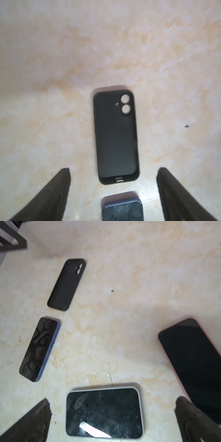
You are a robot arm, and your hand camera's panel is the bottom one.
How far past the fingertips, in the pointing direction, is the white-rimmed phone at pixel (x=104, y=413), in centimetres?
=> Roughly 8 centimetres ahead of the tips.
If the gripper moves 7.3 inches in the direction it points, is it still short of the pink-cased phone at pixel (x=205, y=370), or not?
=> no
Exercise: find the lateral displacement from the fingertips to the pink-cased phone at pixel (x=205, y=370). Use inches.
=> Maybe 6 inches to the right.
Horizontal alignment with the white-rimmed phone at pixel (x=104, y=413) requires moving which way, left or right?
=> Left.
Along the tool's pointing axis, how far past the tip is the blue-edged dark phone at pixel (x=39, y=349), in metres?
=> Close to 0.21 metres.
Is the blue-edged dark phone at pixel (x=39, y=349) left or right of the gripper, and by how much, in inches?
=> My estimate is 7 inches to the left.
